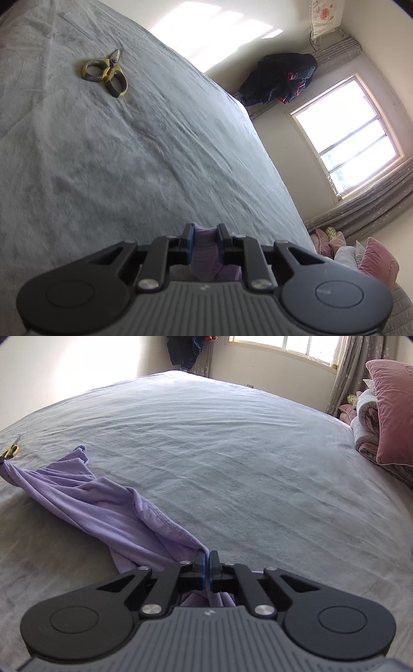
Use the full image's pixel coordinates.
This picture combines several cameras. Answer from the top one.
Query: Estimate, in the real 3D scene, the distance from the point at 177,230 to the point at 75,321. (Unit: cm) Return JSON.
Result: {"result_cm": 20.9}
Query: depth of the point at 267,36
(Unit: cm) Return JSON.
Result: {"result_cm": 160.9}
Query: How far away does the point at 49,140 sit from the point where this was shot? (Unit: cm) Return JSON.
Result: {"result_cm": 14.1}
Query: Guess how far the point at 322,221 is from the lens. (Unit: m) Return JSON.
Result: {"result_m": 2.095}
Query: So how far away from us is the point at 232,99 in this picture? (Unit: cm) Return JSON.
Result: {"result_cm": 140.6}
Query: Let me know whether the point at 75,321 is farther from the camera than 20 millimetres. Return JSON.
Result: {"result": true}
